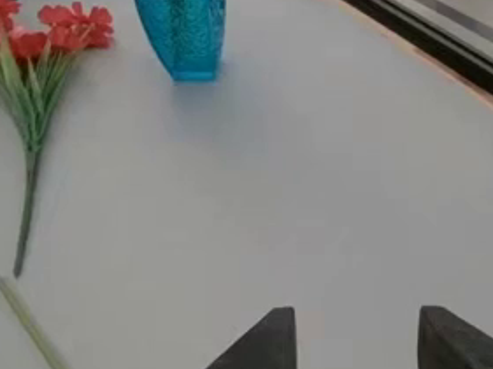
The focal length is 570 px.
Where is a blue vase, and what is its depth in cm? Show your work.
Pixel: (179, 14)
Edges: (134, 0), (223, 0)
Size in the image = 223 − 134 = 89 px
True size ≈ 7.7 cm
Distance = focal length × true size / size in the image = 570 × 7.7 / 89 = 49.3 cm
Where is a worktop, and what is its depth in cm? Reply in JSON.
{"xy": [314, 181], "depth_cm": 45.6}
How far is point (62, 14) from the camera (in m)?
0.574
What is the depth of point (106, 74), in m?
0.562
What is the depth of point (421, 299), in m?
0.379
